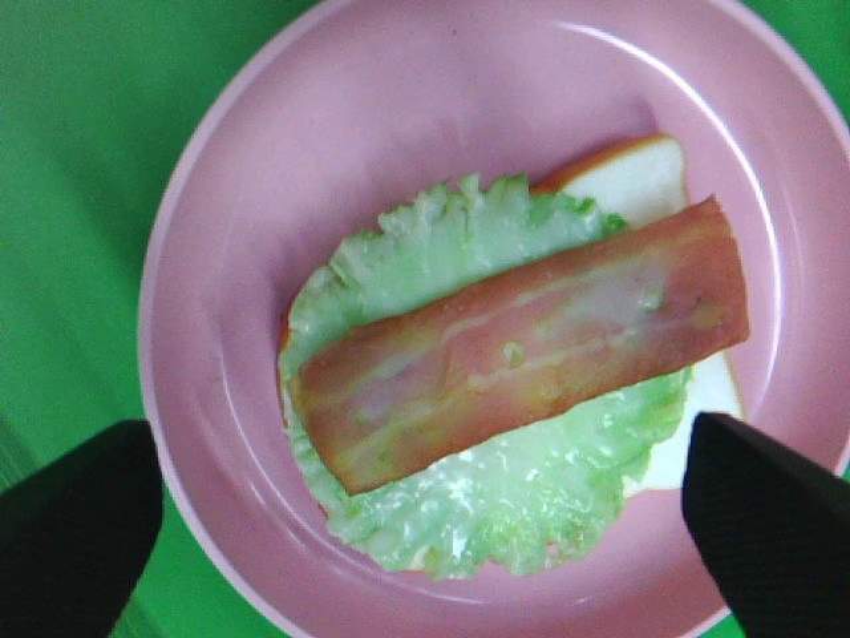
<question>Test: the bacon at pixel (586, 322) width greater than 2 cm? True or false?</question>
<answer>true</answer>
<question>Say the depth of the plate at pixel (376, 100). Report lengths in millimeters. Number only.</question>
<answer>183</answer>
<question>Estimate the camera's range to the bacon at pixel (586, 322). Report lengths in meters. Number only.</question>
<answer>0.171</answer>
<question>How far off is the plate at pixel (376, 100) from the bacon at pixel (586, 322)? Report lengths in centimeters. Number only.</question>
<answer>8.3</answer>
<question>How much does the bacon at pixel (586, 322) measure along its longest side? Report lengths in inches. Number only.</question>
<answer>4.7</answer>
